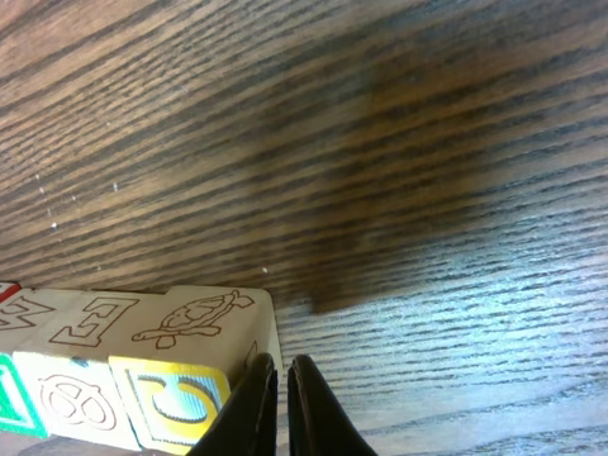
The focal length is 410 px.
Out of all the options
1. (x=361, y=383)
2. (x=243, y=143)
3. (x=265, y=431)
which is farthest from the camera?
(x=361, y=383)

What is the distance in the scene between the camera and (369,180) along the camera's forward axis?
9.1cm

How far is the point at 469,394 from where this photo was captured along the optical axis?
0.354ft

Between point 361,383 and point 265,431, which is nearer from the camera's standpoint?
point 265,431

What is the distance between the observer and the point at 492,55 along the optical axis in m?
0.076

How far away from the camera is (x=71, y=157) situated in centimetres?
10.6

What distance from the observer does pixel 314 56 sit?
0.083 metres

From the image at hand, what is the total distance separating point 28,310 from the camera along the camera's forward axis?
0.117 metres

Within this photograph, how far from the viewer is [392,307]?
4.04 inches

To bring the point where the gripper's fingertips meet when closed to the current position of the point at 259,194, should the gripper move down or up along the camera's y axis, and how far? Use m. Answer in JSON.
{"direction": "up", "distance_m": 0.042}

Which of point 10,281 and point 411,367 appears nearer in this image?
point 411,367

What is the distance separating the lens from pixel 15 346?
0.328 feet

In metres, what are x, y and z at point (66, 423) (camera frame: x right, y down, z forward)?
(-0.062, 0.051, 0.104)

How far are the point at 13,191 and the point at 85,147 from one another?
3.3cm

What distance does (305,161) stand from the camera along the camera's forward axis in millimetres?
92

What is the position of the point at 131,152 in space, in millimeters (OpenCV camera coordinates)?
(-44, -19, 101)

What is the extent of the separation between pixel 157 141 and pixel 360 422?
0.317 ft

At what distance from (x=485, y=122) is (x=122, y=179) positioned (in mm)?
87

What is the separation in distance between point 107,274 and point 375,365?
0.270 ft

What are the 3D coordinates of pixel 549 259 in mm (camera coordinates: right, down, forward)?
(52, 7, 89)

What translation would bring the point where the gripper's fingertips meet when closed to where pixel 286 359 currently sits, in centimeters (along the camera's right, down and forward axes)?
(0.1, 0.3, 2.3)

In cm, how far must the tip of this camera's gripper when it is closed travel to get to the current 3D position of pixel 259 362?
1.3

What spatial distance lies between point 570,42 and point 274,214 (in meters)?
0.066

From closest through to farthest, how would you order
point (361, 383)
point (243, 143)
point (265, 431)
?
point (265, 431) < point (243, 143) < point (361, 383)

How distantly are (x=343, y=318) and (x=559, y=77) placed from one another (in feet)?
0.227

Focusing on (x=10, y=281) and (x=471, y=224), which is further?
(x=10, y=281)

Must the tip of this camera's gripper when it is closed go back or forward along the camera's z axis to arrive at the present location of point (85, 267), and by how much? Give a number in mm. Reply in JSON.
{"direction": "forward", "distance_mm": 27}
